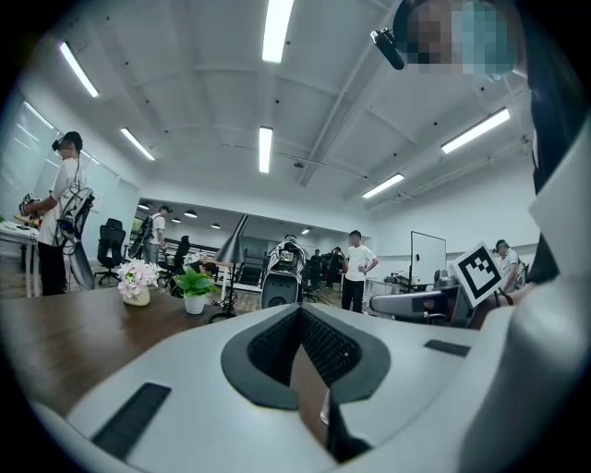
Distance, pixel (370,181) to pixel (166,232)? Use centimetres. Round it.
Straight line: 713 centimetres.
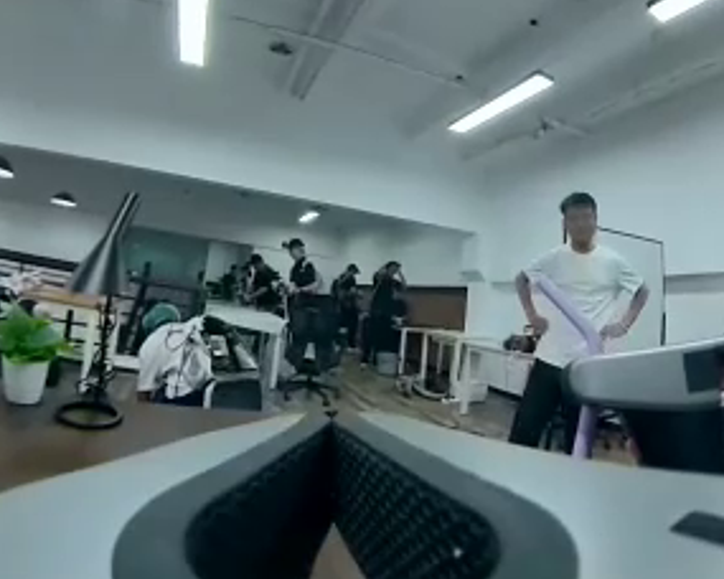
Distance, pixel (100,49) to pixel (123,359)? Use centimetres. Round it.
Straight line: 347 centimetres.
